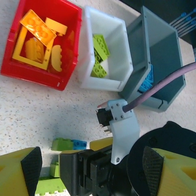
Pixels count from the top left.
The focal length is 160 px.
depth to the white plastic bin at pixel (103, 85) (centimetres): 37.5
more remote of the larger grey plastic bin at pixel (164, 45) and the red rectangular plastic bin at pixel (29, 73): larger grey plastic bin
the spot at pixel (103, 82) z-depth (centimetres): 37.3
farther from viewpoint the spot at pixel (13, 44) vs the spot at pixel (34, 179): spot at pixel (13, 44)
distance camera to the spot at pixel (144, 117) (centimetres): 48.5
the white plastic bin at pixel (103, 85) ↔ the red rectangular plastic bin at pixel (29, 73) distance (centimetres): 16.5
